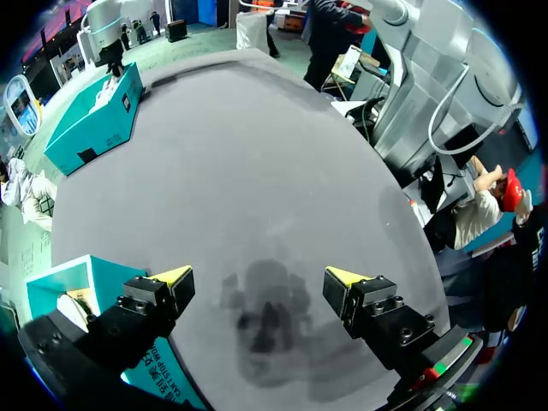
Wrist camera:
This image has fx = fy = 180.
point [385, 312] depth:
5.5 cm
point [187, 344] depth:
20.9 cm
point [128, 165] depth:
34.0 cm
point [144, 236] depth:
27.8 cm
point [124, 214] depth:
28.9 cm
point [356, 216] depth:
33.8 cm
